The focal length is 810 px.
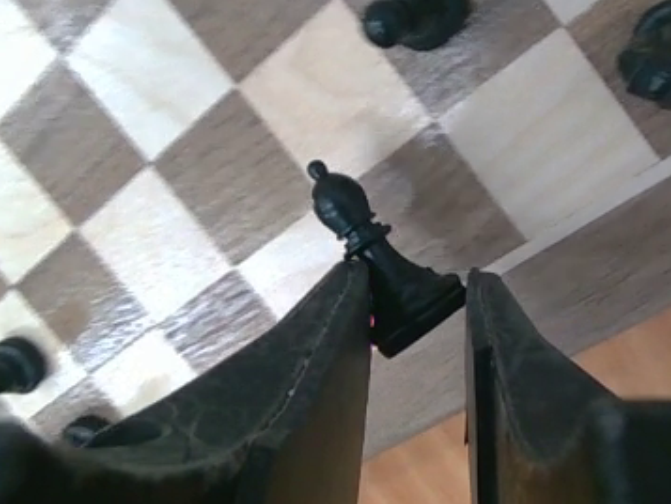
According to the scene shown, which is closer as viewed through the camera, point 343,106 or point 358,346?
point 358,346

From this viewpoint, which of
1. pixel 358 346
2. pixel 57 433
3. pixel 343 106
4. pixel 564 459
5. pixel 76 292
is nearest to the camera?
pixel 564 459

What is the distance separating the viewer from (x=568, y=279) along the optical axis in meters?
0.15

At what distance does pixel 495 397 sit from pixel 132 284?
133 mm

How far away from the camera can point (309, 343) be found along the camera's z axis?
10.8cm

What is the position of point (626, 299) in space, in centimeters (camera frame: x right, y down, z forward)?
(5.7, 0.9, 15.1)

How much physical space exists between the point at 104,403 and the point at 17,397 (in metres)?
0.03

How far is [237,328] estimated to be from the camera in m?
0.20

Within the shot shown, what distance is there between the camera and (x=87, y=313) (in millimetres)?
214

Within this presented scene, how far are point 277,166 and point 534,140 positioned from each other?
0.181ft

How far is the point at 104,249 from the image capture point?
202 millimetres

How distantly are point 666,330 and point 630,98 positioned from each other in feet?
0.21

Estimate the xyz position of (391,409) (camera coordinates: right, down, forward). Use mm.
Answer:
(13, 35, 187)

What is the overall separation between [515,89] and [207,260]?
3.30 inches

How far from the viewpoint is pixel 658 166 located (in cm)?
13.8

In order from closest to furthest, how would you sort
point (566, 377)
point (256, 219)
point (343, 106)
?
1. point (566, 377)
2. point (343, 106)
3. point (256, 219)

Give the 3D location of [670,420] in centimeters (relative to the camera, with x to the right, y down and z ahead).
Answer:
(1.4, 0.7, 3.3)

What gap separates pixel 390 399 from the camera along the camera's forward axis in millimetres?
186

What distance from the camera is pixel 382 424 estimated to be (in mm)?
190

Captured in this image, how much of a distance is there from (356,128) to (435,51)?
0.02 meters

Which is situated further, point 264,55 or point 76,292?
point 76,292

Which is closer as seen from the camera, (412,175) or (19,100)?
(412,175)

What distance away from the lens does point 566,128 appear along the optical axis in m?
0.14
